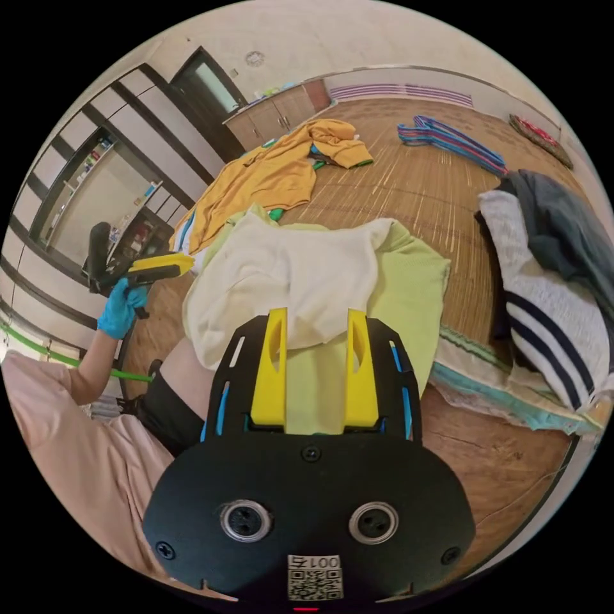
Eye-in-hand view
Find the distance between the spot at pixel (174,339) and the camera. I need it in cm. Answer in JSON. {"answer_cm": 146.4}
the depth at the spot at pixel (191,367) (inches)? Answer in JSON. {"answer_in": 12.0}
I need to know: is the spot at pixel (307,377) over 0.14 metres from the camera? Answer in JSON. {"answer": true}
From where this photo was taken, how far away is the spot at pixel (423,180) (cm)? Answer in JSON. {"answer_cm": 32.4}
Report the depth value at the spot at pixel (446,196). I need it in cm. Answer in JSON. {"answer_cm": 28.5}
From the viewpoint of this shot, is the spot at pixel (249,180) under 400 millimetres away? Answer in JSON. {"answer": false}
